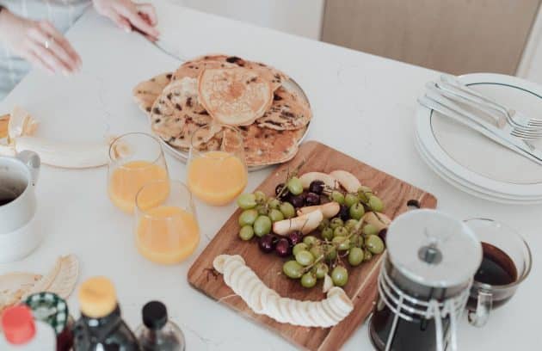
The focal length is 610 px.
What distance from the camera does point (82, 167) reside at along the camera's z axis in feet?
3.95

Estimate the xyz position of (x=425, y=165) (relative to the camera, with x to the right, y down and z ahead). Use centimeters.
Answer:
(32, -2, 127)

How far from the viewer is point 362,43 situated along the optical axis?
2760mm

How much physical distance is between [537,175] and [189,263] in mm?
705

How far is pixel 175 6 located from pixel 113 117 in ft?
1.58

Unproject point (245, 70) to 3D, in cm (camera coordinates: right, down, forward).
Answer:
(-6, -24, 138)

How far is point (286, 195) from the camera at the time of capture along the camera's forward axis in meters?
1.14

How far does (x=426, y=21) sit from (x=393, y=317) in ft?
6.45

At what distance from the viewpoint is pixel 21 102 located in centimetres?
134

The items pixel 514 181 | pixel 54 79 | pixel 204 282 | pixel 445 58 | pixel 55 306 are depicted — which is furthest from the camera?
pixel 445 58

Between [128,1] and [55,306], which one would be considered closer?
[55,306]

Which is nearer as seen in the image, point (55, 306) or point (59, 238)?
point (55, 306)

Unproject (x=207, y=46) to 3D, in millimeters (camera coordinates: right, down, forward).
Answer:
(-161, -328, 1546)

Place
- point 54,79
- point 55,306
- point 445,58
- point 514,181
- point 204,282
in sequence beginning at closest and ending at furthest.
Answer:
point 55,306, point 204,282, point 514,181, point 54,79, point 445,58

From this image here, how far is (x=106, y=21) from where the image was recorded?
159 cm

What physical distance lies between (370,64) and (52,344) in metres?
1.09

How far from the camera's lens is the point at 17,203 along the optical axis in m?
0.96

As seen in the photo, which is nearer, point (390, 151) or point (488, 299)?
point (488, 299)

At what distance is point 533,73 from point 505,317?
1.80 m

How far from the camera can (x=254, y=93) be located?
131 centimetres

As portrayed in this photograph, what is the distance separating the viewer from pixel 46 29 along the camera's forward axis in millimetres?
1304

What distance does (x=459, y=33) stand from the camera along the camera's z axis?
254cm

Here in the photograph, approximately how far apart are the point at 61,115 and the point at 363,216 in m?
0.69
